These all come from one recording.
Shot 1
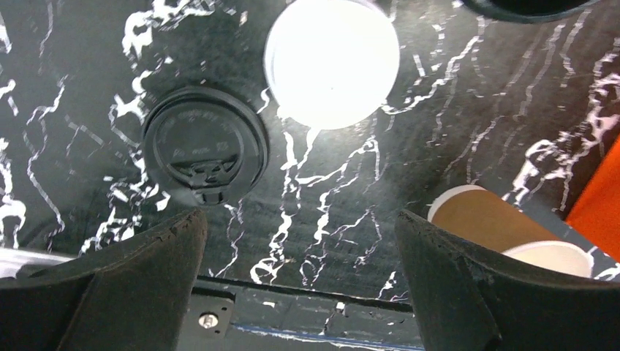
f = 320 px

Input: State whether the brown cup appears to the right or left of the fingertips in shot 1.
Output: right
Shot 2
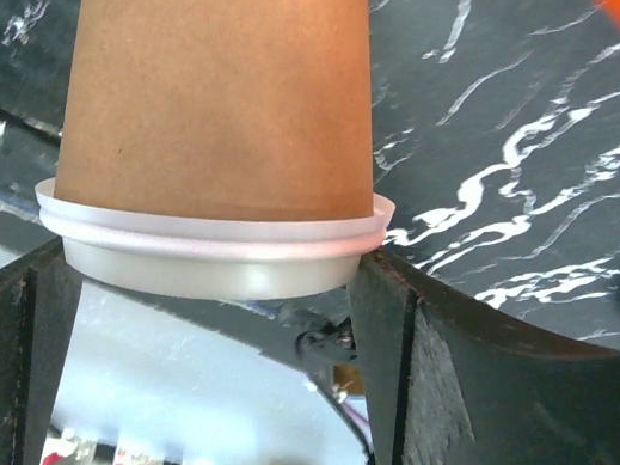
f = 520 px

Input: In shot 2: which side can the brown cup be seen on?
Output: left
